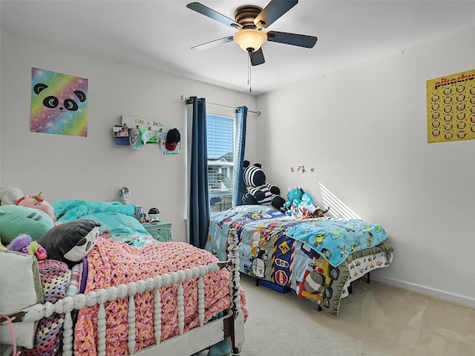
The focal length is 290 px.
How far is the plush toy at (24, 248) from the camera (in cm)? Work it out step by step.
Endpoints: (8, 244), (46, 258)
Actual size ≈ 18.0 cm
Apparent size = √((46 - 8)² + (258 - 244)²) = 40 px
Distance = focal length × actual size / apparent size = 290 × 18.0 / 40 = 130.5 cm
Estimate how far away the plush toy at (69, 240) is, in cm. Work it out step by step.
Endpoints: (37, 241), (96, 240)
Actual size ≈ 26.7 cm
Apparent size = √((96 - 37)² + (241 - 240)²) = 59 px
Distance = focal length × actual size / apparent size = 290 × 26.7 / 59 = 131.2 cm
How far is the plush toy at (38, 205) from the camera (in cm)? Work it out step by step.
Endpoints: (16, 201), (56, 218)
Actual size ≈ 28.9 cm
Apparent size = √((56 - 16)² + (218 - 201)²) = 43 px
Distance = focal length × actual size / apparent size = 290 × 28.9 / 43 = 194.9 cm
